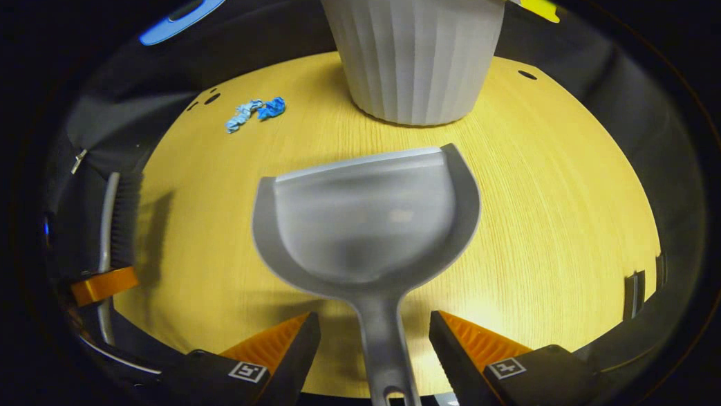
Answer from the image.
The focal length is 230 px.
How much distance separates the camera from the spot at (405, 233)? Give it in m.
Roughly 0.190 metres.
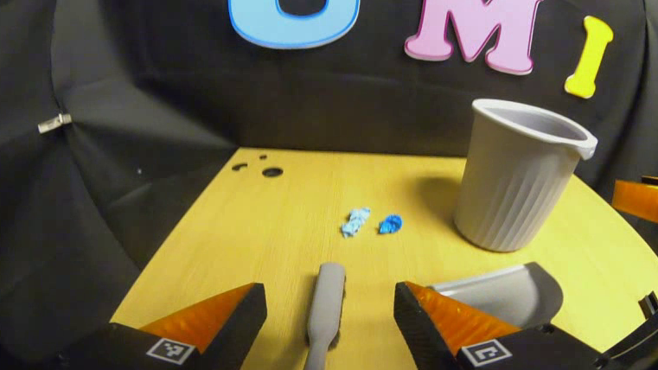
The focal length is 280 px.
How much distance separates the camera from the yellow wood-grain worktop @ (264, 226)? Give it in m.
Roughly 0.500 metres.
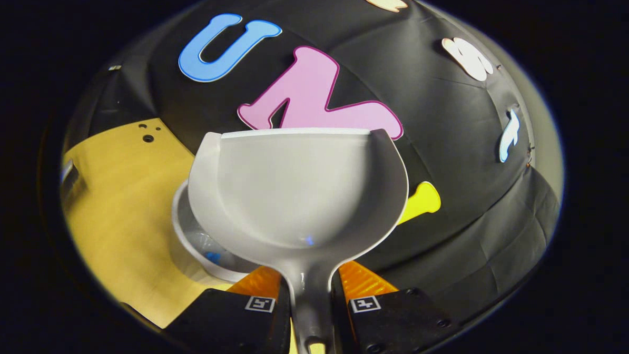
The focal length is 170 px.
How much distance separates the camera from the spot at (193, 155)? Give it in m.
Roughly 0.591 metres.
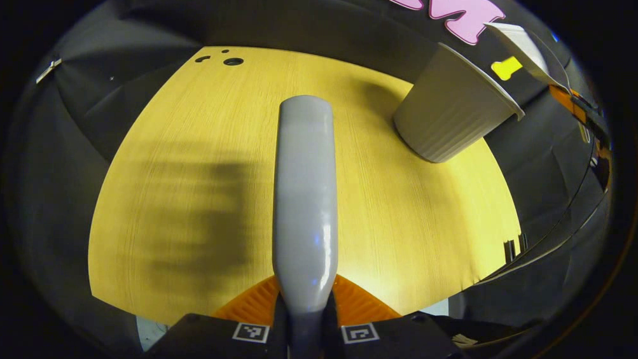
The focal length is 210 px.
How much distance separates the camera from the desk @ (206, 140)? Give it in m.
Roughly 0.215 metres.
